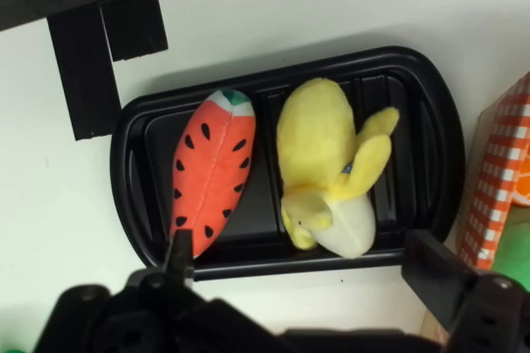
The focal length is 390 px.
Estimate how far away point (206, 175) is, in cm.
27.8
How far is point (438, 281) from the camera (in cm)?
13.2
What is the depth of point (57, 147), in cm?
35.9
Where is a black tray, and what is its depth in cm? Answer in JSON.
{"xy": [253, 213], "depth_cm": 33.0}
